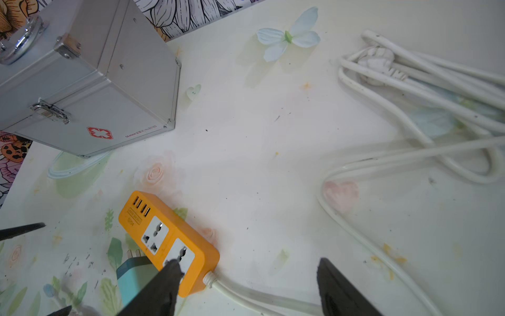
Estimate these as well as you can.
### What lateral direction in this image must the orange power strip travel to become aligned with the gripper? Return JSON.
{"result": "right"}

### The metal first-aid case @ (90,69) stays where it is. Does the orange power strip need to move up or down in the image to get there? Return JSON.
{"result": "up"}

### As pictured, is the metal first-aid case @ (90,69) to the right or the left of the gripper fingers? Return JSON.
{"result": "left"}

